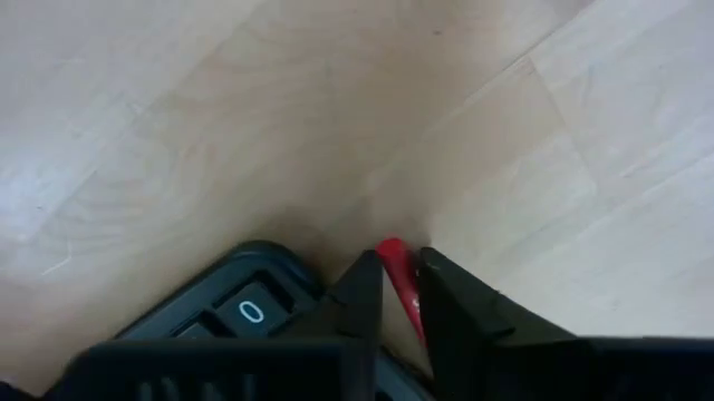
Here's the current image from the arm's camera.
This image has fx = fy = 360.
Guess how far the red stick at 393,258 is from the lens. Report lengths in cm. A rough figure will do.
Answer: It's 9 centimeters away.
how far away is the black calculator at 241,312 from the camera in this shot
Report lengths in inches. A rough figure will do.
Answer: Depth: 4 inches.
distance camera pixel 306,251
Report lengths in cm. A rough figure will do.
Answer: 10 centimeters, roughly.
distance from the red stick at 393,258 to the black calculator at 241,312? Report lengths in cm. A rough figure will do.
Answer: They're about 4 centimeters apart.
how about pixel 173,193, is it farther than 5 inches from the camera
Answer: no
